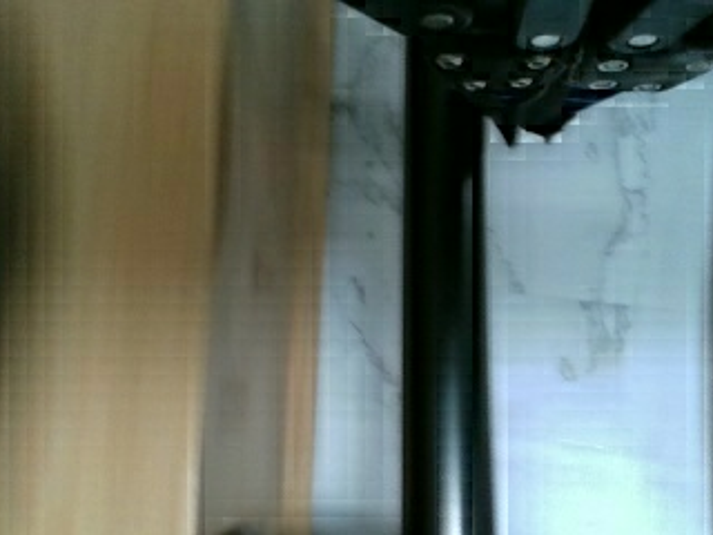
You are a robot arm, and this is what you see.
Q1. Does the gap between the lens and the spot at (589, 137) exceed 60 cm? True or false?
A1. false

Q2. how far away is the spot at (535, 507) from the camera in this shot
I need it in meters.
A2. 0.219 m

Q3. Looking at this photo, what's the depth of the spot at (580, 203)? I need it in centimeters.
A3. 23.8 cm

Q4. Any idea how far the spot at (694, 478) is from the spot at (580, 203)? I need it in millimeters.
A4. 96 mm

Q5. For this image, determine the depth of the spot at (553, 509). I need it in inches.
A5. 8.6 in

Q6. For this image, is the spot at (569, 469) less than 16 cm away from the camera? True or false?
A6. false

